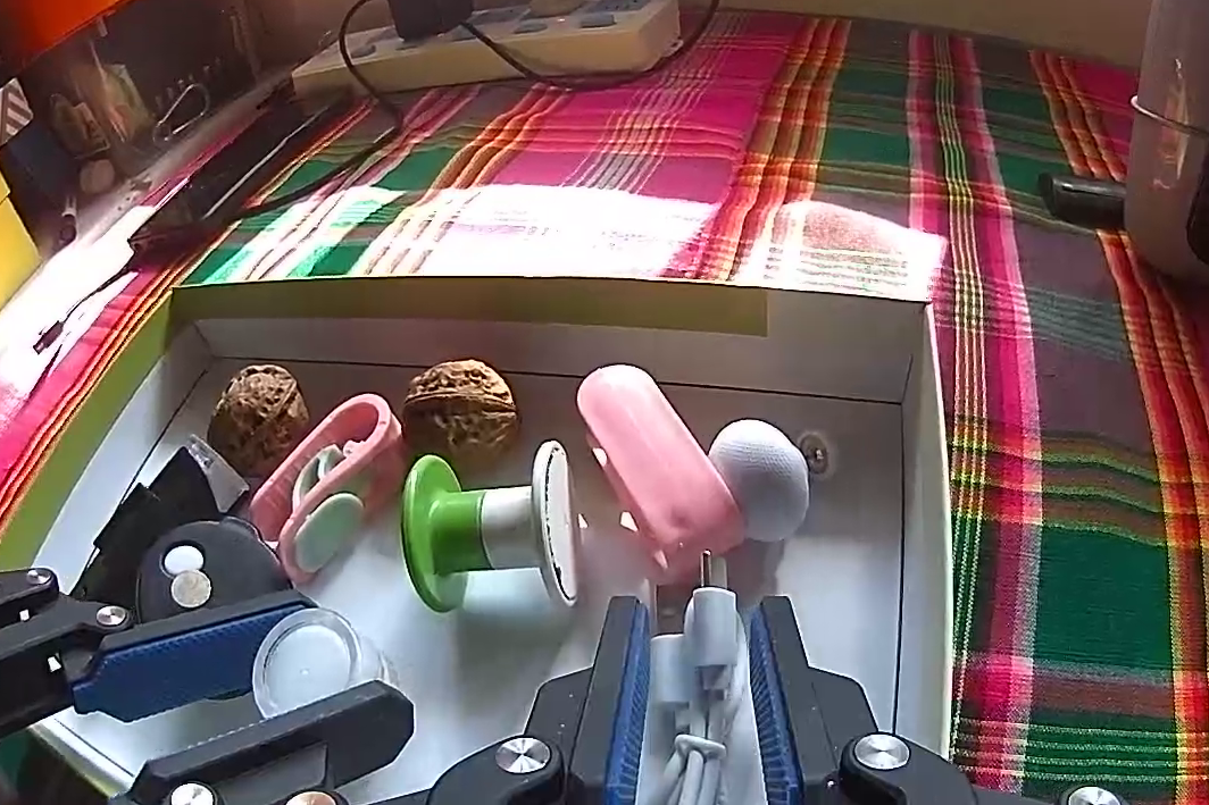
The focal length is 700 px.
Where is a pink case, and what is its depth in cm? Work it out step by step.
Pixel: (681, 505)
Edge pixels: (612, 488), (700, 445)
Apparent size = sqrt((700 - 612)^2 + (488 - 445)^2) = 98 px
Actual size ≈ 2.0 cm
Depth = focal length * actual size / apparent size = 700 * 2.0 / 98 = 14.3 cm
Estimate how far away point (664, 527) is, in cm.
13.6
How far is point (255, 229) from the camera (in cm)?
27.6
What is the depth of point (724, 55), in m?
0.344
